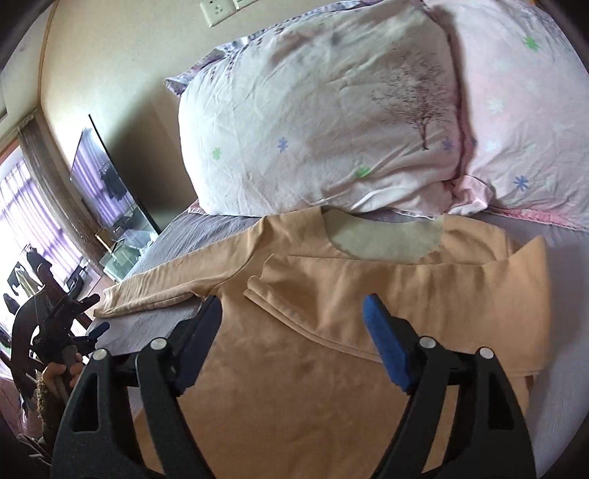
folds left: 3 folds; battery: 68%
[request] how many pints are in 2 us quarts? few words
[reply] 4 us pints
[request] At what distance from the camera does the tan shirt near (313, 350) appear in meters? A rough figure will do.
[reply] around 0.20 metres
[request] Work out how far the surface at (224, 93) is from the camera's viewpoint. Give it in meters. A rough figure will do.
[reply] around 0.31 metres
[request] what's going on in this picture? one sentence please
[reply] a tan long-sleeved top is laid out on a bed with one sleeve folded across it, with printed pillows behind and black gripper jaws in front.
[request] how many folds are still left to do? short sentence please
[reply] there are 3 folds left.
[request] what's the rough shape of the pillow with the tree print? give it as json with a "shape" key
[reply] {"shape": "rectangular"}
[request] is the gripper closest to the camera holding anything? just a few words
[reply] no, its jaws are open and empty
[request] Do you think the surface at (218, 202) or the surface at (424, 127) is closer to the camera?
[reply] the surface at (424, 127)
